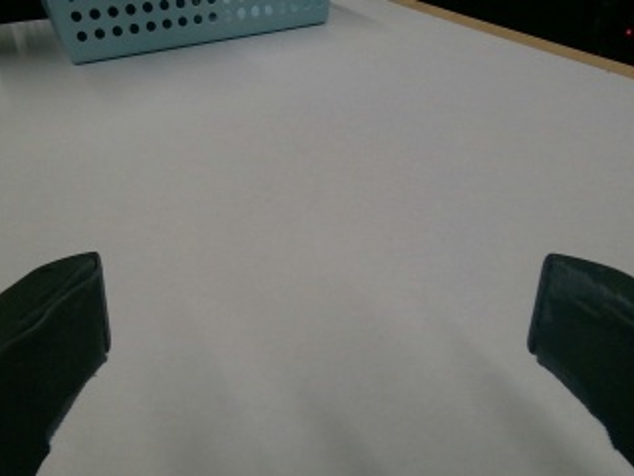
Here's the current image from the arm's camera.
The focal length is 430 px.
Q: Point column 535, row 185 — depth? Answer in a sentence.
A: Along the camera's viewing axis, point column 535, row 185 is 25.1 cm out.
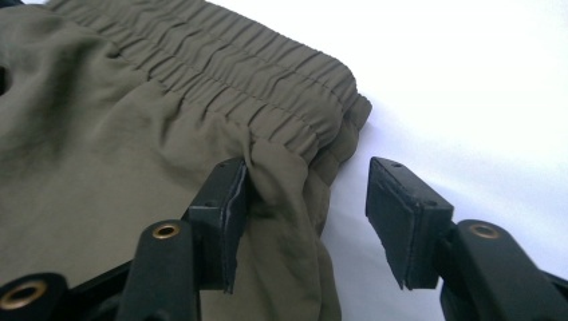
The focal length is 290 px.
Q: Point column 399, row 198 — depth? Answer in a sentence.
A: Along the camera's viewing axis, point column 399, row 198 is 8.0 cm out.
